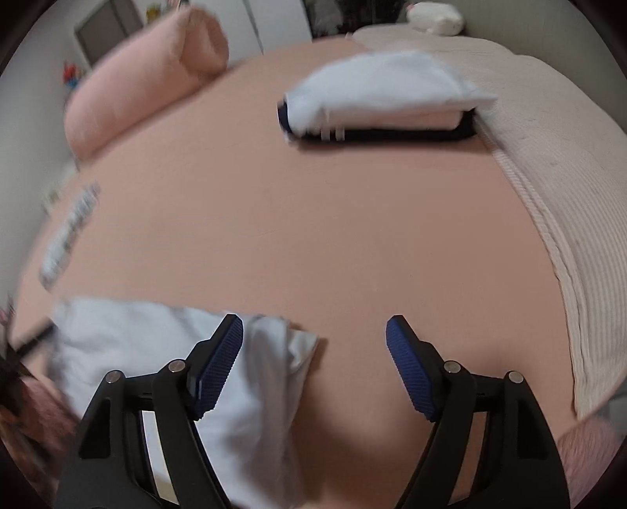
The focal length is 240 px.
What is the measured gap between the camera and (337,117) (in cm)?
24.1

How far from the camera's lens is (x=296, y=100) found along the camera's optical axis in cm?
24.7

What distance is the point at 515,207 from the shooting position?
17.0 cm

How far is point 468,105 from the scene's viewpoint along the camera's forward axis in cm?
19.0

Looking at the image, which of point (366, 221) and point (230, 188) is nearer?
point (366, 221)

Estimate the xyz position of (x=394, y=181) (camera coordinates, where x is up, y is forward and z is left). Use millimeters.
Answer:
(73, 217, -79)

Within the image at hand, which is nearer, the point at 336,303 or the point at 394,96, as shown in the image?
the point at 336,303

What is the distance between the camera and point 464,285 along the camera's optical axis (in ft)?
0.496

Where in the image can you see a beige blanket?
[568, 195]

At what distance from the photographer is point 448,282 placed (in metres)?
0.156

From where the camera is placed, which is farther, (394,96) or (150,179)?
(150,179)

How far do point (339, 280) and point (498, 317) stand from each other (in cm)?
12.5

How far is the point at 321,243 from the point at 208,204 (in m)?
0.152

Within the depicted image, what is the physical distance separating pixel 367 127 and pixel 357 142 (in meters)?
0.023

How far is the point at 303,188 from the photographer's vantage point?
0.236 meters

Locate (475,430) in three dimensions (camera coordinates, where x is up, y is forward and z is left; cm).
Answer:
(-11.0, 9.6, -10.3)

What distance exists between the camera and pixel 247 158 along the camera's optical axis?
293mm

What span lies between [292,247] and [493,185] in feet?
0.702
